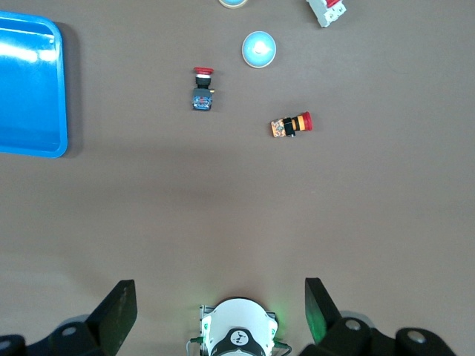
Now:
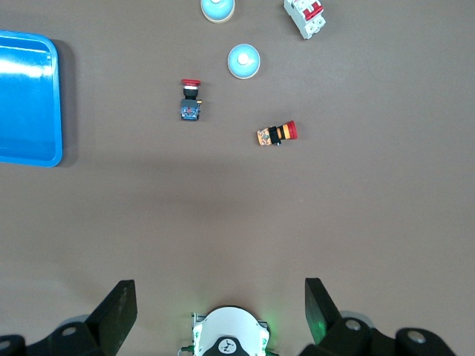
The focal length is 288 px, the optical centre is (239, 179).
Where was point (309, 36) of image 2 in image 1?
[327, 24]
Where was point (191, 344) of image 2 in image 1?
[200, 335]
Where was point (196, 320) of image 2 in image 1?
[204, 312]
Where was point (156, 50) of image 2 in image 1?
[167, 35]
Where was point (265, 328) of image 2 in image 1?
[273, 318]
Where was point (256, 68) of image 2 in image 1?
[271, 57]
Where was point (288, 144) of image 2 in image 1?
[302, 136]
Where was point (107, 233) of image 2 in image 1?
[114, 226]
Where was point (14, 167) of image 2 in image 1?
[15, 158]
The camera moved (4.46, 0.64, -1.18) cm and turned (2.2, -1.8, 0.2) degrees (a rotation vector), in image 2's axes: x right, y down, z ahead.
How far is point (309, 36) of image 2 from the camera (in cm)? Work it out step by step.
Same point in image 1: (327, 24)
Lens distortion: small
Without the rotation = (327, 24) rotated by (-2.2, 1.8, -0.2) degrees = (335, 36)
Shift in x = 335 - 309 = 26 px
Pixels from centre = 335 - 239 = 96 px
Depth = (focal length · move right - pixels from centre · move ahead) / shift = (288 · 4.46 - 96 · (-1.18)) / 26 = (1284.48 - (-113.28)) / 26 = 1397.76 / 26 = 53.8 cm
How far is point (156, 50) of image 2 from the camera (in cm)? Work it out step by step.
Same point in image 1: (167, 35)
Lens distortion: small
Without the rotation = (167, 35) rotated by (-2.2, 1.8, -0.2) degrees = (177, 50)
Shift in x = 177 - 156 = 21 px
Pixels from centre = 177 - 239 = -62 px
Depth = (focal length · move right - pixels from centre · move ahead) / shift = (288 · 4.46 - (-62) · (-1.18)) / 21 = (1284.48 - 73.16) / 21 = 1211.32 / 21 = 57.7 cm
